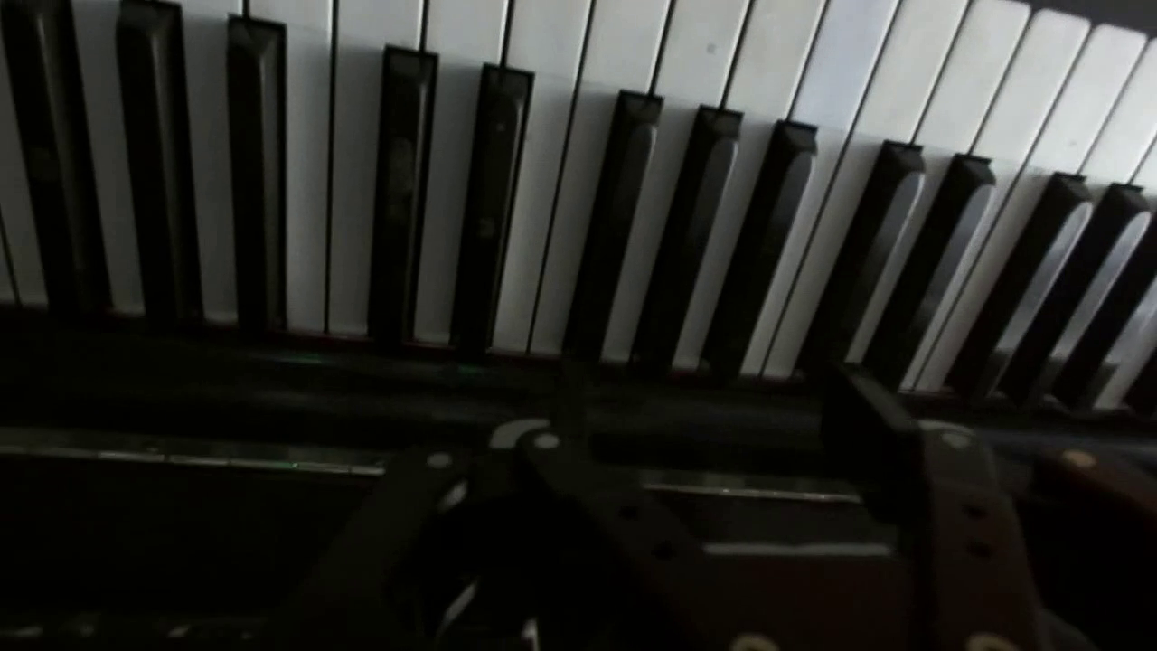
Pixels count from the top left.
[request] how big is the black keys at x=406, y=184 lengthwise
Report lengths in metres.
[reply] roughly 0.09 metres
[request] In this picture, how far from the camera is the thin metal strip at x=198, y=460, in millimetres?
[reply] roughly 191 millimetres
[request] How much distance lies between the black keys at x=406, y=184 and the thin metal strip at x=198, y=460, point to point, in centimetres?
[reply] roughly 10 centimetres
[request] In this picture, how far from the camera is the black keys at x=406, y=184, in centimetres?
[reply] roughly 20 centimetres
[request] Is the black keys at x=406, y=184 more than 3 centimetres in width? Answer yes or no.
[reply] no
